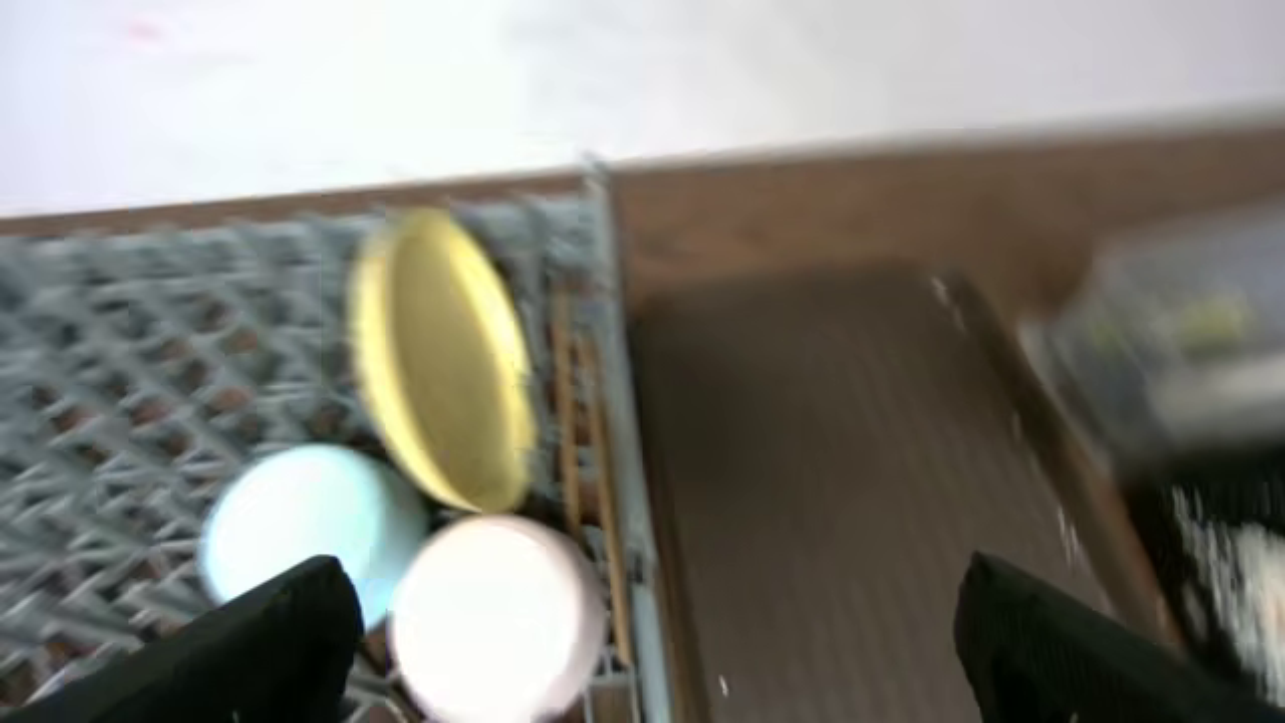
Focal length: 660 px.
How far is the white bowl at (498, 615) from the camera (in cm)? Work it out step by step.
True size ≈ 11.1 cm
Edge pixels: (390, 619), (605, 619)
Size in pixels = 605 - 390 = 215 px
Distance from the camera = focal length × true size / size in pixels = 660 × 11.1 / 215 = 34.1 cm
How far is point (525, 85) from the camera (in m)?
0.55
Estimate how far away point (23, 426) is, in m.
0.47
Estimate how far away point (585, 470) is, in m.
0.46
